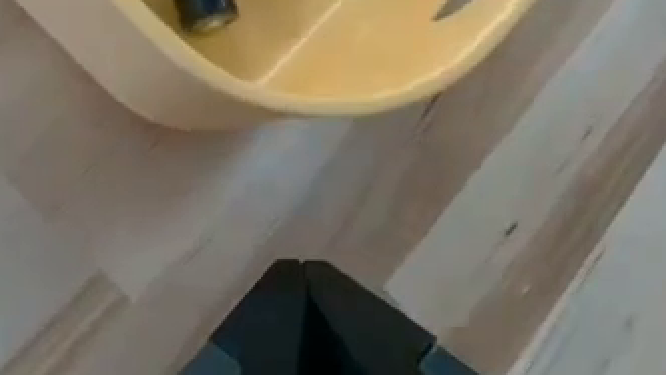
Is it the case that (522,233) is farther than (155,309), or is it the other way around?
(522,233)

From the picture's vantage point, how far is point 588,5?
217 millimetres

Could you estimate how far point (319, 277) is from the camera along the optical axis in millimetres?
98

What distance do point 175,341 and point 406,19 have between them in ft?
0.30

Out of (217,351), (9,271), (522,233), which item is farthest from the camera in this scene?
(522,233)

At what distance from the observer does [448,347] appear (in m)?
0.18

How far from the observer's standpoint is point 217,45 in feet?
0.52

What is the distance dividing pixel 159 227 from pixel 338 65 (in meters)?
0.06

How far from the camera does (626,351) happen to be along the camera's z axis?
20.5 cm

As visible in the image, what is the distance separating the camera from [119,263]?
0.474 ft

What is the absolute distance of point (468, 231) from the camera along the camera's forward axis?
18.7cm

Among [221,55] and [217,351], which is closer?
[217,351]

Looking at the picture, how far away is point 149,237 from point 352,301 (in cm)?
7.5

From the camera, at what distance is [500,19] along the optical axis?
0.400ft

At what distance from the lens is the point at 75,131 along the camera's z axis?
5.67 inches

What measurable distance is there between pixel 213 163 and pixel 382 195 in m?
0.05

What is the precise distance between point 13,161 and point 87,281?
32 mm

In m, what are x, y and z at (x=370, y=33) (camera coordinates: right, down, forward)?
(0.008, -0.037, 0.157)

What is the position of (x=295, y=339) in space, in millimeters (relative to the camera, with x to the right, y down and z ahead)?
(-5, 18, 75)

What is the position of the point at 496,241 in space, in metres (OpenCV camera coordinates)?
(0.045, 0.015, 0.190)

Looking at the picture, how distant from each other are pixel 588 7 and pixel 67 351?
0.18 meters

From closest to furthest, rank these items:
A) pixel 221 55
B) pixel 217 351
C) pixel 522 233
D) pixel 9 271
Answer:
pixel 217 351 < pixel 9 271 < pixel 221 55 < pixel 522 233

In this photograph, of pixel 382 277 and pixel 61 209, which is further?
pixel 382 277
